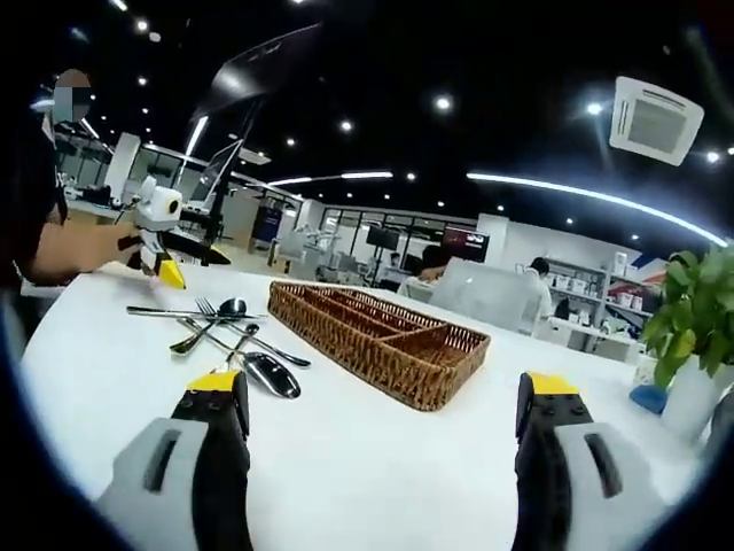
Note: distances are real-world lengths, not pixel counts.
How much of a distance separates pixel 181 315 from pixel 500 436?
42.3cm

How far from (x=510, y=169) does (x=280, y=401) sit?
13.256 feet

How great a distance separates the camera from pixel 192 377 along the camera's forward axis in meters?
0.157

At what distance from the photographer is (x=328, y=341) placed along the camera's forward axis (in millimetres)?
305

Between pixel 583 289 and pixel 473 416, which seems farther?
pixel 583 289

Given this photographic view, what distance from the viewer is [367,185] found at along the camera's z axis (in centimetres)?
555.0

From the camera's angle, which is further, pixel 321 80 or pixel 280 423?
pixel 321 80

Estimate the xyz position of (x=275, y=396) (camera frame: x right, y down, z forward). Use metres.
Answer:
(-0.099, 0.123, 0.189)

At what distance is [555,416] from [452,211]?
19.157ft

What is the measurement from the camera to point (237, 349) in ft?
0.773

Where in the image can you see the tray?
[383, 336]

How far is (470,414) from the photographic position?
0.234 meters

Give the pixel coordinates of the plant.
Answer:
[693,334]

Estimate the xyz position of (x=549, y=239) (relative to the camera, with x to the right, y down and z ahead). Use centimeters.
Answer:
(362.3, -58.2, 425.0)

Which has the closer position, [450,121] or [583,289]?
[450,121]

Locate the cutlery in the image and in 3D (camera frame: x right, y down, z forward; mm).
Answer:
(271, 374), at (-107, 106, 201)

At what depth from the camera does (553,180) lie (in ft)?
9.428

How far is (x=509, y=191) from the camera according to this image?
3959 mm

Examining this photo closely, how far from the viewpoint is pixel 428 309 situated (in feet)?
3.236

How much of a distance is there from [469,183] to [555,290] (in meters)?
2.813
